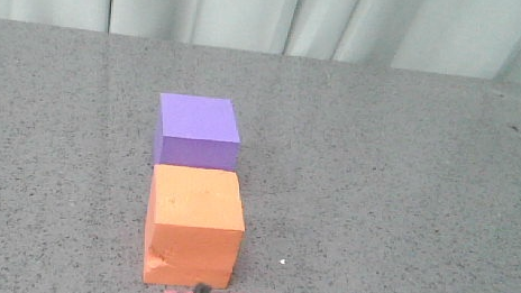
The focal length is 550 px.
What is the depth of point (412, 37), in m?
0.682
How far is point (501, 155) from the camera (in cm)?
58.1
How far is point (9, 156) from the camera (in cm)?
46.0
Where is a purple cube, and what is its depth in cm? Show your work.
Position in the image: (195, 134)
Opposite edges: (158, 127), (238, 136)
Span in the image = sqrt((238 - 158)^2 + (136 - 127)^2) = 81 px
Actual span ≈ 6.3 cm
Distance from the camera = focal length * actual span / span in the image = 550 * 6.3 / 81 = 42.8 cm
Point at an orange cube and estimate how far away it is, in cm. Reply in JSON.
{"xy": [193, 223], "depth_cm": 34.8}
